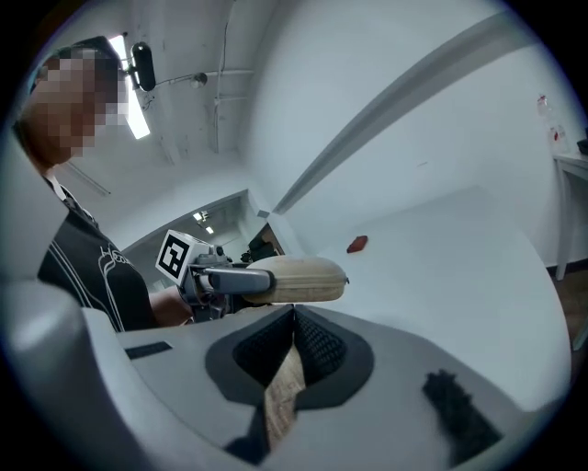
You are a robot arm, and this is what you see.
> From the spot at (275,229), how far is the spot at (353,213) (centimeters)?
around 166.1 cm
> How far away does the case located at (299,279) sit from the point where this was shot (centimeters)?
around 17.4 cm
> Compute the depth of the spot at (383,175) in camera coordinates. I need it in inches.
around 35.6 in
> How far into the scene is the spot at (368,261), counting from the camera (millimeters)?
around 498 mm
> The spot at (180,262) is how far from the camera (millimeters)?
around 159 mm
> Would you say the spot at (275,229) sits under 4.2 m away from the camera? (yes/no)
yes
